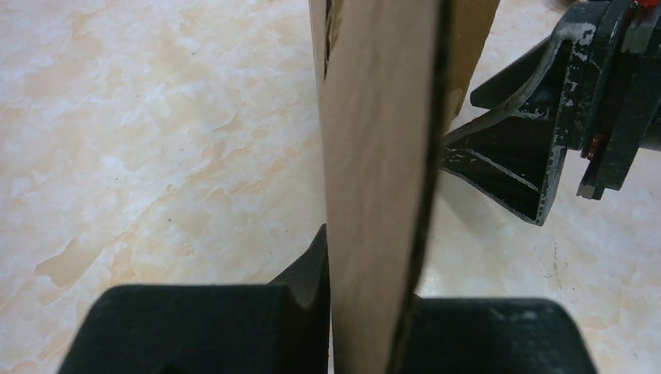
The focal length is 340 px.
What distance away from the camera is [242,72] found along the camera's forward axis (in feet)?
0.99

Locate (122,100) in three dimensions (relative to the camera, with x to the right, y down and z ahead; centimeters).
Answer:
(-18.3, -7.5, 28.6)

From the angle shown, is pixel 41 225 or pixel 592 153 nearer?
pixel 592 153

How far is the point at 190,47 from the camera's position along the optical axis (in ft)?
1.03

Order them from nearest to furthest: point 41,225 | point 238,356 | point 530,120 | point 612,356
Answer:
point 238,356
point 530,120
point 612,356
point 41,225

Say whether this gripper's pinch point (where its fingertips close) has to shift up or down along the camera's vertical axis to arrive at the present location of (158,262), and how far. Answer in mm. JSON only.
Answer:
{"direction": "down", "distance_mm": 32}

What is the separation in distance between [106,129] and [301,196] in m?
0.17

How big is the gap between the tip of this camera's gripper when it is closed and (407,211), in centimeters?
9.6

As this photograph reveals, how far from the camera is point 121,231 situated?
23.5 centimetres

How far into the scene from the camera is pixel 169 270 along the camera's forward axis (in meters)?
0.22

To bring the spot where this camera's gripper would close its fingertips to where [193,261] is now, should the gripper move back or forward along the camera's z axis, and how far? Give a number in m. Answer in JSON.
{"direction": "forward", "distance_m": 0.078}

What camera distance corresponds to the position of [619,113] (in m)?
0.13

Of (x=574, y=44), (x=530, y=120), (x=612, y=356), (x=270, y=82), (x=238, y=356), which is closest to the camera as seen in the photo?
(x=238, y=356)

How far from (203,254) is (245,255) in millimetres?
28

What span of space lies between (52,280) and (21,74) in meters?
0.20

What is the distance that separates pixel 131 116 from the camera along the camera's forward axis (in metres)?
0.28

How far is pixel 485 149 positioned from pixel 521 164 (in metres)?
0.02

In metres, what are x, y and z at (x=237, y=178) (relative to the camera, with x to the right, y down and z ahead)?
(-0.075, -0.007, 0.255)

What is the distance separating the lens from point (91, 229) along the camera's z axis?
0.772 feet

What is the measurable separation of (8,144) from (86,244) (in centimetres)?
11.9

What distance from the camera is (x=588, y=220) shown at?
0.802 ft

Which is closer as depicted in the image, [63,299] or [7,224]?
[63,299]

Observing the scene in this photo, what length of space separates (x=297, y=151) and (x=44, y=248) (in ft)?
0.62

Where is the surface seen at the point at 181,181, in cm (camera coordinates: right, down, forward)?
(-11.7, -0.4, 25.3)

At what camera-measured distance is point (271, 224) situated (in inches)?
9.43

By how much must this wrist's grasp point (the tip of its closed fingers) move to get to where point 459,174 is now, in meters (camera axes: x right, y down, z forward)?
(0.076, -0.027, 0.059)

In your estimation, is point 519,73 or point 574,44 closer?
point 574,44
